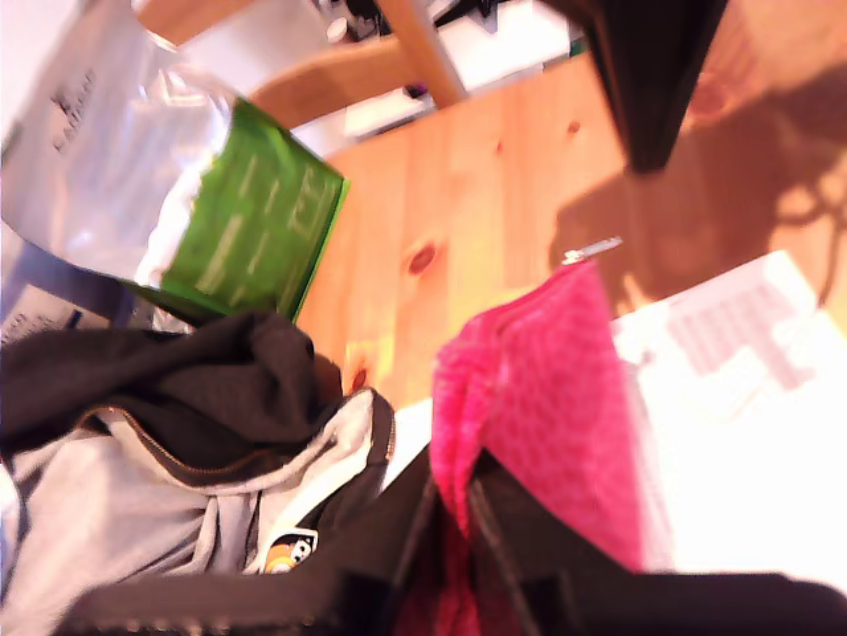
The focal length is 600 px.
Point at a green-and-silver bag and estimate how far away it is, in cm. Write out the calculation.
Location: (253, 239)
Opposite edges: (33, 98), (317, 266)
Apparent size = √((317 − 33)² + (266 − 98)²) = 330 px
Actual size ≈ 23.8 cm
Depth = focal length × actual size / apparent size = 600 × 23.8 / 330 = 43.3 cm
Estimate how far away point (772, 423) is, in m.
0.316
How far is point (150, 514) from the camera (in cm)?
38.9
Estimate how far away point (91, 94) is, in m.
0.401
